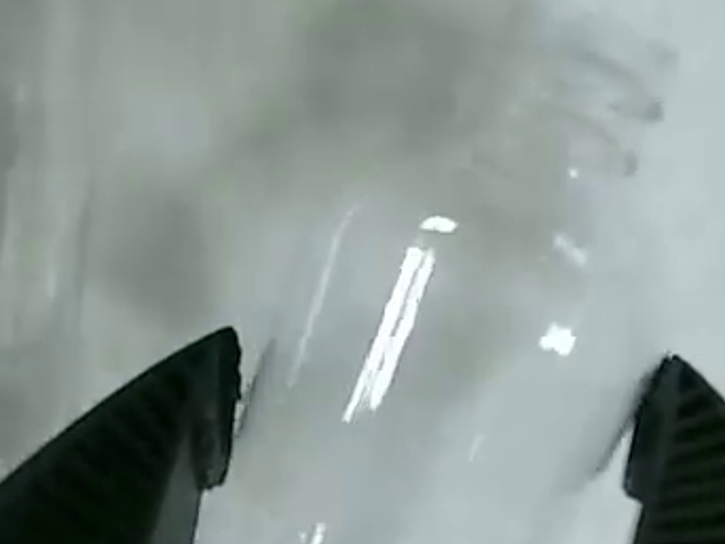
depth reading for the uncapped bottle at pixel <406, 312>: 0.14 m
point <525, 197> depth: 0.13 m
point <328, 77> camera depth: 0.12 m
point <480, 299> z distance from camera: 0.14 m
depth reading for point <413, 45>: 0.12 m
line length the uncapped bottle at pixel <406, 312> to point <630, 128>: 0.04 m
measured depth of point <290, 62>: 0.12 m
